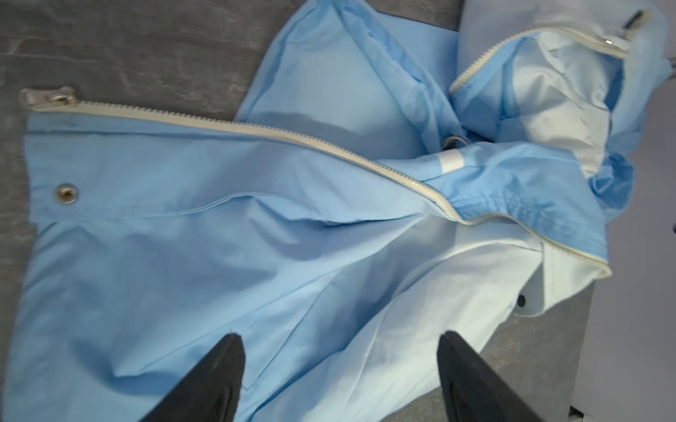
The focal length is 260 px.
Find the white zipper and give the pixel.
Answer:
(242, 128)

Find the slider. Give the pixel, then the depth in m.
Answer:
[47, 98], 0.164 m

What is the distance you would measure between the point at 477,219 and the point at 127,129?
0.299 meters

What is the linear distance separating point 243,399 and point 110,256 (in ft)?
0.441

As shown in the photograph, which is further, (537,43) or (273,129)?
(537,43)

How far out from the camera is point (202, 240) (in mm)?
185

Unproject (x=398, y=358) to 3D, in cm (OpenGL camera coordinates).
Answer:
(4.9, -11.1, -21.5)

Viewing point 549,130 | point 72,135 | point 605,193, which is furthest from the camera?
point 605,193

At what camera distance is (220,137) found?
0.649 feet

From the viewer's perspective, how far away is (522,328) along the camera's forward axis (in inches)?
17.59

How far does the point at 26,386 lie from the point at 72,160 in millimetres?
124

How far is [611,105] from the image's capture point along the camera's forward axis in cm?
31.2

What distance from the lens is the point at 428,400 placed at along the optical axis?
357mm

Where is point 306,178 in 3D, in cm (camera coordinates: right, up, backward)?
(-2.5, 2.4, -20.2)

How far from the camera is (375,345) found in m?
0.218

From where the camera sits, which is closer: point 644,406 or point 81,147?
point 81,147

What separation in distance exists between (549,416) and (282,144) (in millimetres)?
700

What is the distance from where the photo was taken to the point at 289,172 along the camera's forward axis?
0.648ft

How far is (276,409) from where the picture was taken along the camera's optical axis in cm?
20.4
